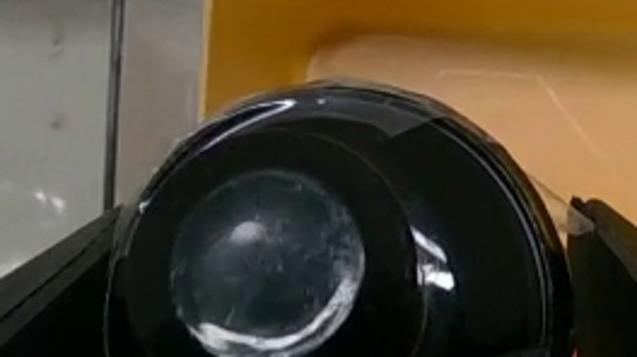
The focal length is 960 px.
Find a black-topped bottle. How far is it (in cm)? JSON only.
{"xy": [339, 309], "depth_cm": 9.7}
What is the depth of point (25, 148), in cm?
24.4
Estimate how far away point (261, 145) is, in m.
0.11
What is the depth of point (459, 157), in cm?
11.3
